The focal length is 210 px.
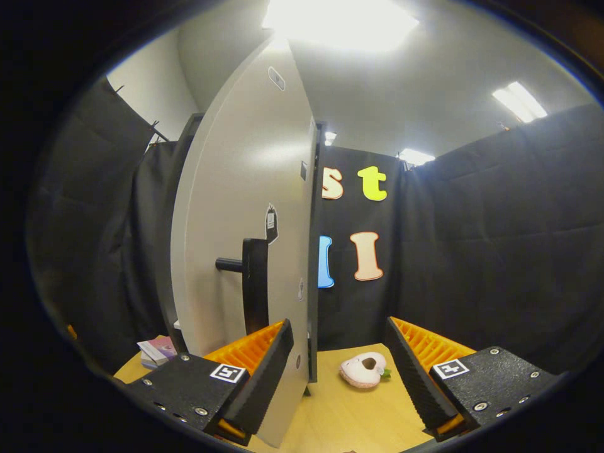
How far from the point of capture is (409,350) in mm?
84

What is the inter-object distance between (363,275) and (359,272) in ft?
0.094

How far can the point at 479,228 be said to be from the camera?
619 millimetres

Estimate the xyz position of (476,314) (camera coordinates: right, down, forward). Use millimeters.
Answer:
(705, 422, 521)

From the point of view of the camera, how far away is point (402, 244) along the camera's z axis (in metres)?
1.034

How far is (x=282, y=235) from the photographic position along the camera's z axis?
291 millimetres

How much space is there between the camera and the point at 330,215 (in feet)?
3.576

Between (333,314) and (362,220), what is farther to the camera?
(362,220)

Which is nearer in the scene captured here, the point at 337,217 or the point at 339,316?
the point at 339,316

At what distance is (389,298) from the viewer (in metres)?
0.961

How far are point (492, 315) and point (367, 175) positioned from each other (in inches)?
44.58

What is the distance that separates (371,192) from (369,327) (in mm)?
900

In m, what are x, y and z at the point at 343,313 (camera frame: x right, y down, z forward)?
(0.201, 0.505, 0.930)

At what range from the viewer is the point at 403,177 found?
1.212 metres

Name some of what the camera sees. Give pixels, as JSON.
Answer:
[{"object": "cabinet door", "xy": [234, 251]}]

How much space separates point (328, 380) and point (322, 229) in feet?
2.688

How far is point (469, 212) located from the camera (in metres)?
0.679

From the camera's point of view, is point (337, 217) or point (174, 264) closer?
point (174, 264)
